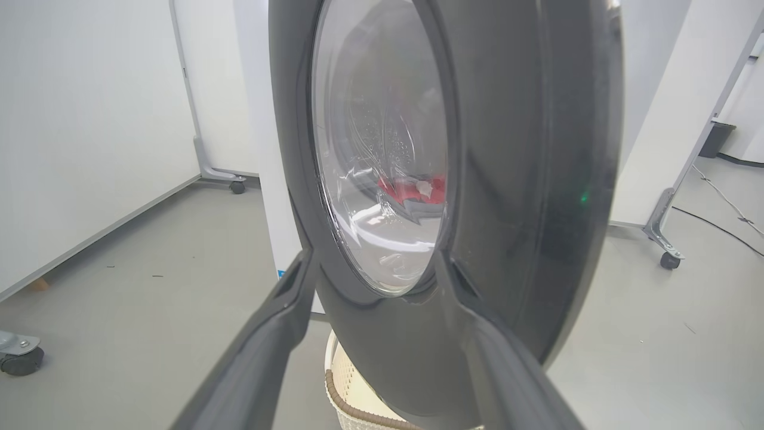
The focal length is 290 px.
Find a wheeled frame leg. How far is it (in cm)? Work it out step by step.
Location: (672, 257)
Endpoints: (657, 201), (667, 268)
Size in the image = sqrt((667 - 657)^2 + (268 - 201)^2) = 68 px
Real size: about 24.3 cm
Distance = focal length * real size / size in the image = 290 * 24.3 / 68 = 103.6 cm
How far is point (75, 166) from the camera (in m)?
0.750
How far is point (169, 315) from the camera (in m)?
0.685
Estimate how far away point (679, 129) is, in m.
0.874
